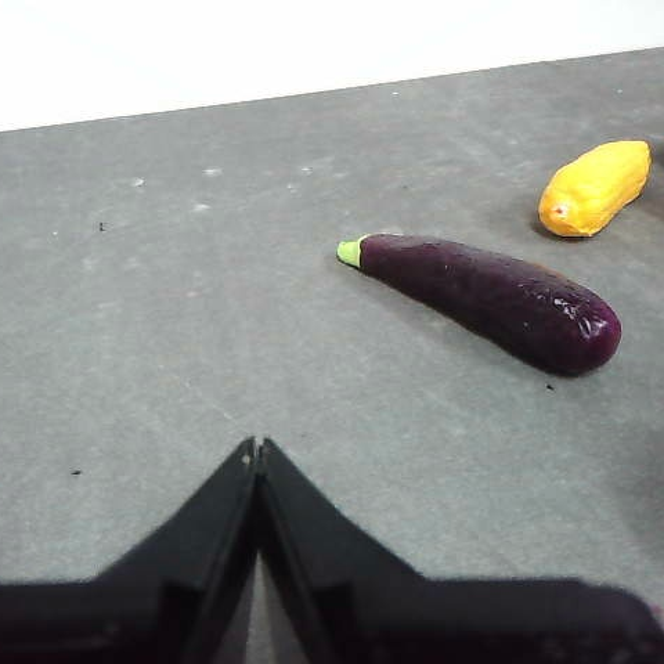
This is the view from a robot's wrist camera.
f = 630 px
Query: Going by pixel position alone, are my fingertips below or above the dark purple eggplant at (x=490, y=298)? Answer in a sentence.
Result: The fingertips appear below the dark purple eggplant at (x=490, y=298) in the frame.
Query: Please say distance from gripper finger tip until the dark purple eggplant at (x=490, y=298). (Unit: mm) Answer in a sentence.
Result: Distance from the claw tips to the dark purple eggplant at (x=490, y=298) is estimated at 216 mm.
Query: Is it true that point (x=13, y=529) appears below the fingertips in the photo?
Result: Yes.
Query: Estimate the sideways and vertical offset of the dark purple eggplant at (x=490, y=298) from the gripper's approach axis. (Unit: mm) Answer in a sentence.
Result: The alignment correction needed for the dark purple eggplant at (x=490, y=298) in gripper coordinates is 115 mm to the right and 21 mm down.
